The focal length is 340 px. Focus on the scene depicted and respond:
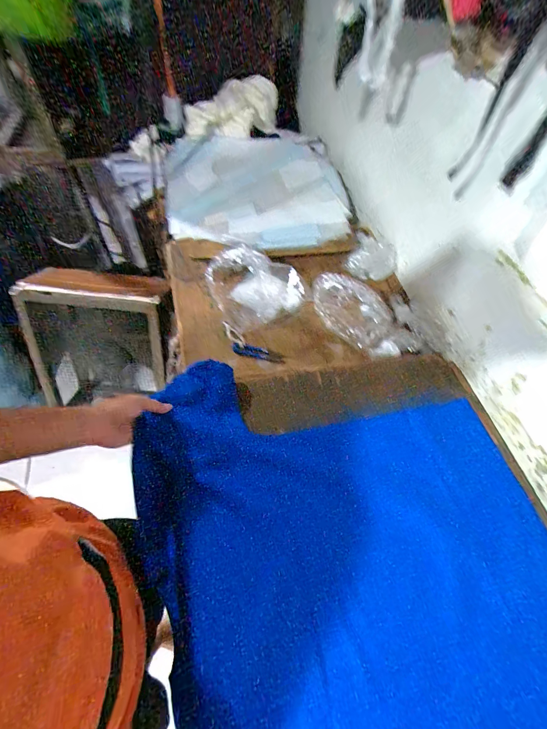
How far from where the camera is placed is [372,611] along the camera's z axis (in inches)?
21.65

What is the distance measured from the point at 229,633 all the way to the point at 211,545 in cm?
13.1

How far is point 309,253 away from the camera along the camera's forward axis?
3.101 feet

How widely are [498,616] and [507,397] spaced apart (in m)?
0.37

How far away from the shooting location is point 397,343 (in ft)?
2.60

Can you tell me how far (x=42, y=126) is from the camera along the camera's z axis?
1.17 meters

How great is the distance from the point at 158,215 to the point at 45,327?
0.57m

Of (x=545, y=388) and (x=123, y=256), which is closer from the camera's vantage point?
(x=545, y=388)

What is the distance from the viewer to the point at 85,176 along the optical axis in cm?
127.5

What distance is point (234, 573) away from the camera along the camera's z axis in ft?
1.90

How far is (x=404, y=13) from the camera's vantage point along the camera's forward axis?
0.63 m

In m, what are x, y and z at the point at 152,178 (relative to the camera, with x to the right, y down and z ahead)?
(-0.408, -0.628, 1.137)

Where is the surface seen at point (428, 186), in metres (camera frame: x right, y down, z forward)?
(0.416, -0.478, 0.904)

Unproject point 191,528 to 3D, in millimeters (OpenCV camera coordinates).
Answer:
(-143, 285, 586)

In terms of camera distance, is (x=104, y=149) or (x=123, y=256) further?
(x=123, y=256)

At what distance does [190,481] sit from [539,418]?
0.64m

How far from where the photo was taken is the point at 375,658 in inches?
20.14

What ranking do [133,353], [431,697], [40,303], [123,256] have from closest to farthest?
[431,697] → [40,303] → [133,353] → [123,256]

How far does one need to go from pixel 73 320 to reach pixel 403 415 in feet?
3.58

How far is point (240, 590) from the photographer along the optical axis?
22.50 inches

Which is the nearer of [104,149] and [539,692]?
[539,692]

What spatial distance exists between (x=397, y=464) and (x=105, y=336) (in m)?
1.09

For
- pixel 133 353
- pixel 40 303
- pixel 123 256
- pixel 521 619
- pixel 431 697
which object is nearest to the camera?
pixel 431 697
